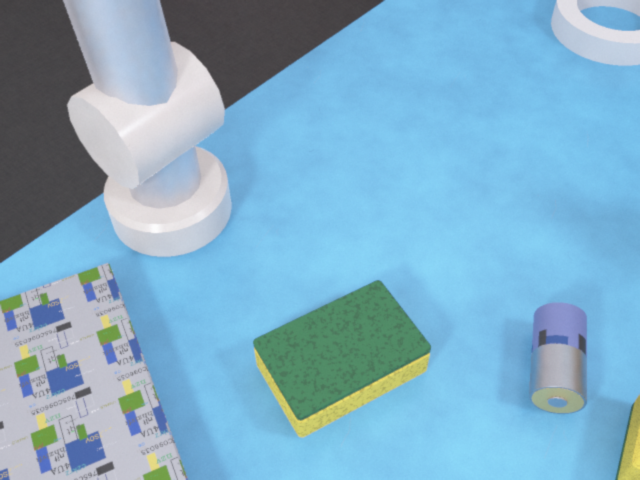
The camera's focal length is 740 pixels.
Is the battery at x=559, y=359 located more distant from the camera compared to pixel x=215, y=216?
[a] No
[b] Yes
[a]

Please tell me the depth of pixel x=71, y=282 as seen from the camera.
[a] 1.03 m
[b] 2.16 m
[c] 0.49 m
[d] 0.23 m
[c]

Camera-to-sponge at x=341, y=357 range?
[a] 0.79 m
[b] 0.25 m
[c] 0.44 m
[c]

